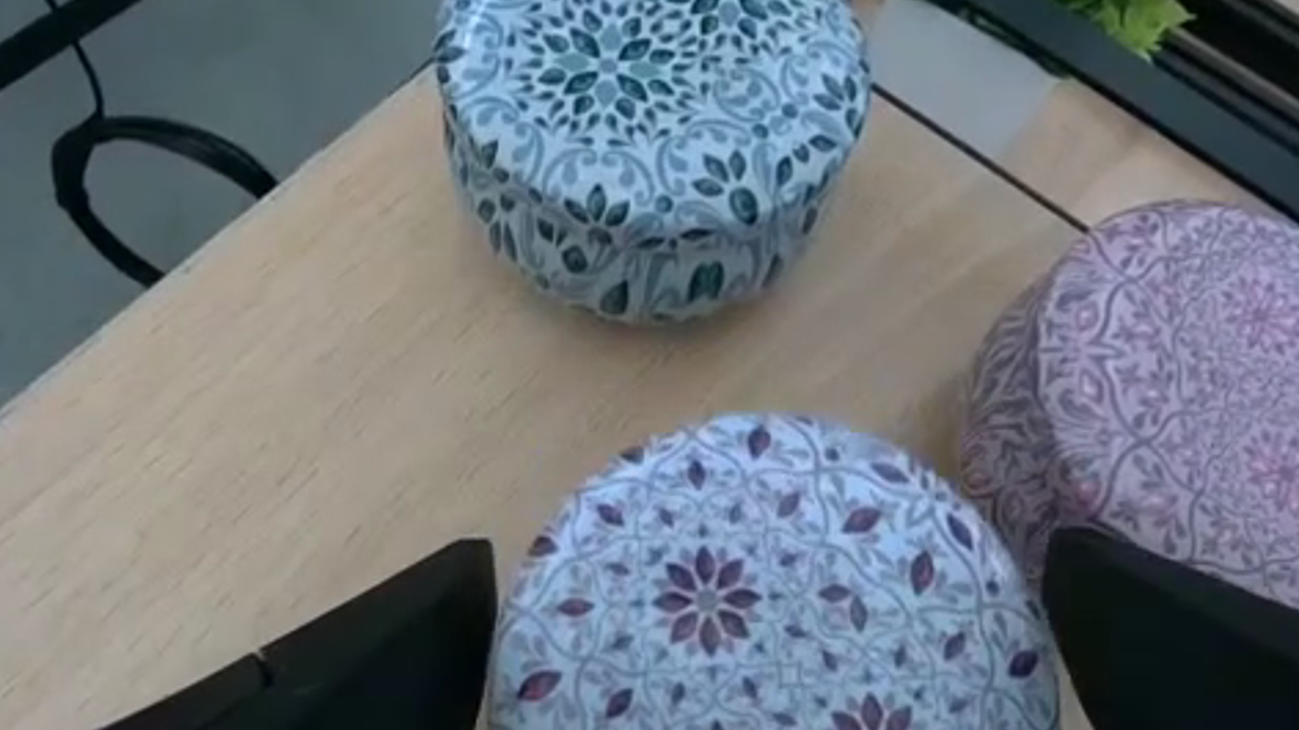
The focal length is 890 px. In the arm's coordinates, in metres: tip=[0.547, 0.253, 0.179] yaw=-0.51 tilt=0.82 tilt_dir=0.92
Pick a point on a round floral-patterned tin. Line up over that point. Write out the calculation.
Round floral-patterned tin: at (771, 634)
Going straight down, the gripper lands at: (764, 564)
Gap right in the picture ~ -0.002 m
Gap up in the picture ~ -0.011 m
Picture right, in the arm's axes = (cos(yaw), sin(yaw)) = (cos(-0.51), sin(-0.51)) = (0.873, -0.488)
Picture up, in the arm's axes = (-sin(yaw), cos(yaw)) = (0.488, 0.873)
Move = gap right * picture right + gap up * picture up = -0.002 * (0.873, -0.488) + (-0.011) * (0.488, 0.873) = (-0.007, -0.009) m
New position = tip + move = (0.547, 0.253) + (-0.007, -0.009) = (0.540, 0.244) m
Length of the move = sqrt((-0.007)**2 + (-0.009)**2) = 0.011 m
Lined up before moving (within 0.02 m)? 0.011 < 0.02, so yes
